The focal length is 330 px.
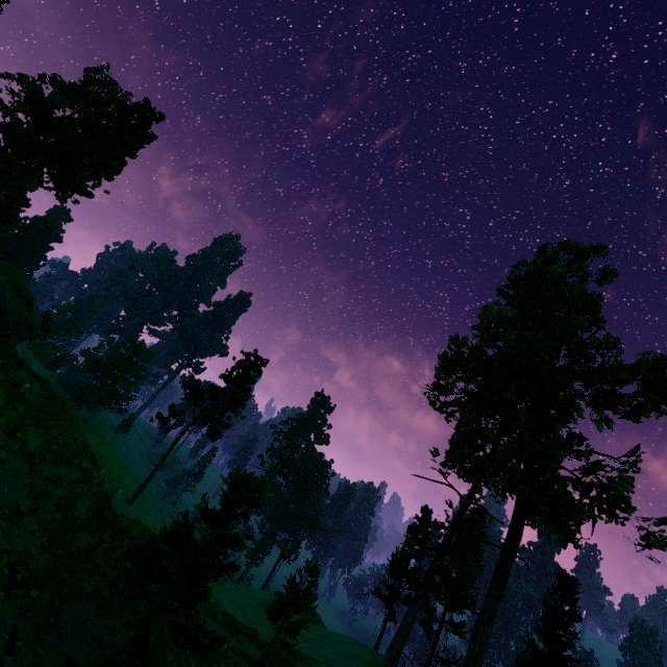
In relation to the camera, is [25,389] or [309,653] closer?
[25,389]

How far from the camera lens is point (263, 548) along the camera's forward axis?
77.6 metres

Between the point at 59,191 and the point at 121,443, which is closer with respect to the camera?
the point at 59,191

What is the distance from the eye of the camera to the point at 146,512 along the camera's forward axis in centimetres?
4878

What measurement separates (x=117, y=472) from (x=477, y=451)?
48582 millimetres

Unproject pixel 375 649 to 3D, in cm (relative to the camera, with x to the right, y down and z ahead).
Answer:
(468, 3509, 3700)

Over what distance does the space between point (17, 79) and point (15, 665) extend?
58.6m

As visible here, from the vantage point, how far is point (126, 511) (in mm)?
30500

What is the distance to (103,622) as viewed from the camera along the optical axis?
46.0ft

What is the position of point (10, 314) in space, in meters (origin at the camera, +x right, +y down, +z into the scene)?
(-12.38, -0.74, 12.80)

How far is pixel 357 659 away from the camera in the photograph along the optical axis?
31219 millimetres

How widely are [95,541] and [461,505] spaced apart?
2138 centimetres

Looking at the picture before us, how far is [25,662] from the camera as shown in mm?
10430

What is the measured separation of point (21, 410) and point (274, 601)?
18.1m

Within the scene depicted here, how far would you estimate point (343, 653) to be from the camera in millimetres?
31859

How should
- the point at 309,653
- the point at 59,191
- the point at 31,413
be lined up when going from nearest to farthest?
the point at 31,413
the point at 309,653
the point at 59,191

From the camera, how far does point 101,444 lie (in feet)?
150

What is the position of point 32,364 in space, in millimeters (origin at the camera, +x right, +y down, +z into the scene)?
(-31301, 3201, 34719)

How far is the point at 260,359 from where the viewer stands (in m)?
50.0

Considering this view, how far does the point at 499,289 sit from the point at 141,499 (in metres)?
55.7

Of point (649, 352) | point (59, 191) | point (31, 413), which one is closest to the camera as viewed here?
point (31, 413)

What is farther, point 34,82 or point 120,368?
point 120,368

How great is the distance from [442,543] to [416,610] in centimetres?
405
